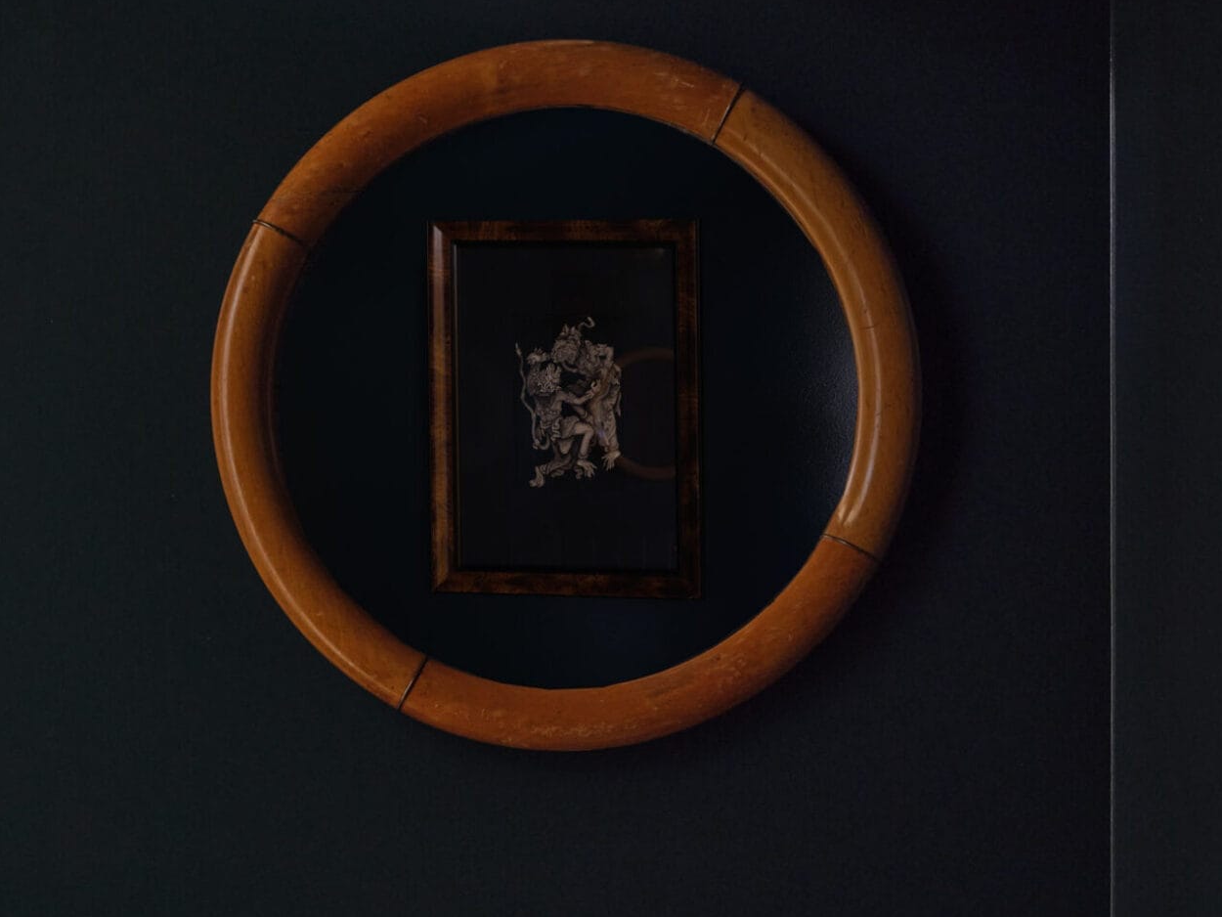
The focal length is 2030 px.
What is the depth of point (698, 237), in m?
1.287
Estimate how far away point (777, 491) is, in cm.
128.9
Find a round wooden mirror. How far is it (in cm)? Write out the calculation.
Pixel: (486, 102)
Opposite edges: (525, 747), (603, 48)
Size in the image = sqrt((603 - 525)^2 + (747 - 48)^2) = 703 px
Physical size: about 43.8 cm
Depth = focal length * physical size / size in the image = 2030 * 43.8 / 703 = 126.5 cm
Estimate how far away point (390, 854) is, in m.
1.298
